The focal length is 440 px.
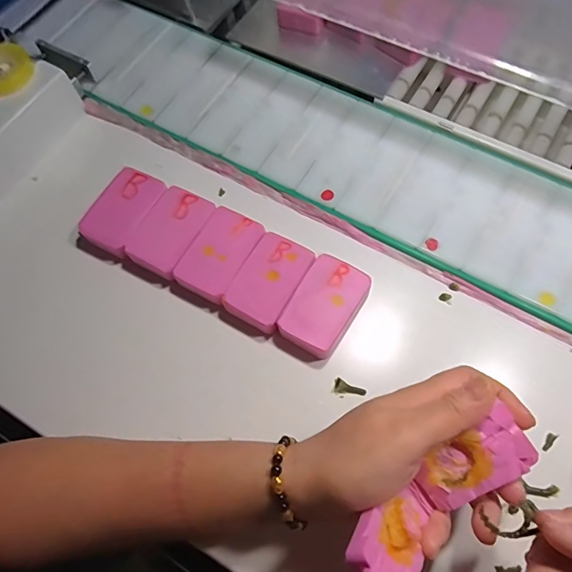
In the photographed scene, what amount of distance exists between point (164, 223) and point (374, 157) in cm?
18.6

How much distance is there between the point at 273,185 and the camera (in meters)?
0.392

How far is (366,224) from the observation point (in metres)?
0.367

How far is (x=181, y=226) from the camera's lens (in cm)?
36.1

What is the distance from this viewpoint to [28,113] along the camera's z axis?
407mm

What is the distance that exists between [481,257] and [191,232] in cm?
22.9

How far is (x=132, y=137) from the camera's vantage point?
0.430m

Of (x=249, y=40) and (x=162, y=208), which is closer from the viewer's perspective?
(x=162, y=208)

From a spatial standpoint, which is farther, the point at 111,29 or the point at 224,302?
the point at 111,29

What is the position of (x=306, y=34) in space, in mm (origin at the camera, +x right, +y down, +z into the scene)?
(23, -256, 479)

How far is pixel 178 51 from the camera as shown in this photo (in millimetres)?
460

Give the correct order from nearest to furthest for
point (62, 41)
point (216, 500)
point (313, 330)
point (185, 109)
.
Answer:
point (216, 500) < point (313, 330) < point (185, 109) < point (62, 41)

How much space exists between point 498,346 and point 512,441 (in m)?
0.108

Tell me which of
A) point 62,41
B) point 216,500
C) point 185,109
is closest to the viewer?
point 216,500

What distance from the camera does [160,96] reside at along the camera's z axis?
0.437 metres

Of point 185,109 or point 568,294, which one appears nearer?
point 568,294

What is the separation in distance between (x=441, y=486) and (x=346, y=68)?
399mm

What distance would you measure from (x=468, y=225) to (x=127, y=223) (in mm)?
276

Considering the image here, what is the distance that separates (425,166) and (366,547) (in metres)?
0.304

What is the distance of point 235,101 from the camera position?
0.432 metres

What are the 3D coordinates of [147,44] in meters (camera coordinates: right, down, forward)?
(-0.137, -0.239, 0.472)

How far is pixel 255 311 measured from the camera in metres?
0.324

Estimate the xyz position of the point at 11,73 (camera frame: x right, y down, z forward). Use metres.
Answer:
(-0.232, -0.178, 0.406)
